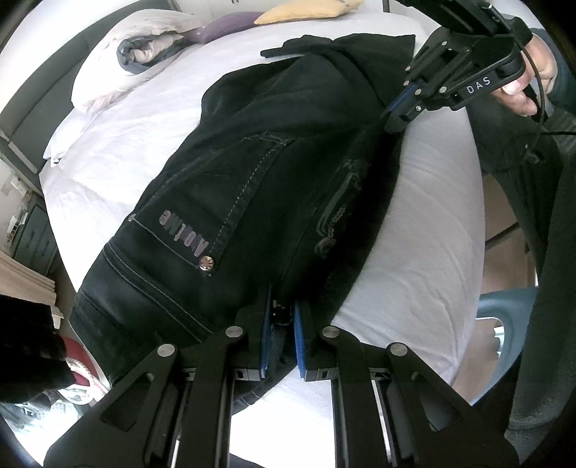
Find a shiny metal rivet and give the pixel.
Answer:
[207,262]

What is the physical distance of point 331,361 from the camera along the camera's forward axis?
68 millimetres

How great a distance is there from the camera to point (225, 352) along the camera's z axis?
6.7 cm

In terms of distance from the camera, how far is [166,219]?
6.20 inches

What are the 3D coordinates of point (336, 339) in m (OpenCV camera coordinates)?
(0.019, 0.038, 0.073)

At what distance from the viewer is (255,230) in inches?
5.92

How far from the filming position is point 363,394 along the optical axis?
4.8 centimetres

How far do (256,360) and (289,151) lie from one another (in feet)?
0.49

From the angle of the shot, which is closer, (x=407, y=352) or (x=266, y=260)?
(x=407, y=352)

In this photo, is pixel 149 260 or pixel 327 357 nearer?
pixel 327 357

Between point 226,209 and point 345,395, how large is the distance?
13.8 centimetres

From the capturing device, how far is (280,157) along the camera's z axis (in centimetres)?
16.5

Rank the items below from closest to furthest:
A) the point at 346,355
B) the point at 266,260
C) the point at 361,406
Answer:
the point at 361,406, the point at 346,355, the point at 266,260

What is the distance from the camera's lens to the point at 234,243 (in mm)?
148

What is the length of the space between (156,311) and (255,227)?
0.10 meters

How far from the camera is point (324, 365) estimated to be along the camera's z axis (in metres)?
0.07

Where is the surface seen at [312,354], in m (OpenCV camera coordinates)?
(0.010, 0.043, 0.070)
